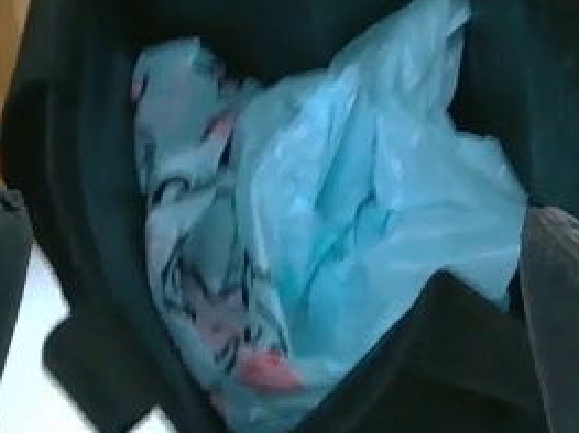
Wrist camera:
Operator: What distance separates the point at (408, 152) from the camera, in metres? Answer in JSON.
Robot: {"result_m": 0.433}
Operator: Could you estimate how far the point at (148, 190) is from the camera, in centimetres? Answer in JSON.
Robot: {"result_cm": 44.8}
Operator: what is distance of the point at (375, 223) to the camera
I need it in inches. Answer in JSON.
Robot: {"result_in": 17.1}
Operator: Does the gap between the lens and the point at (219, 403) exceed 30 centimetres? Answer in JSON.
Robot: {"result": true}
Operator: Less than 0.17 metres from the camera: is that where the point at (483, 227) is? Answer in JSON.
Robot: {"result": false}
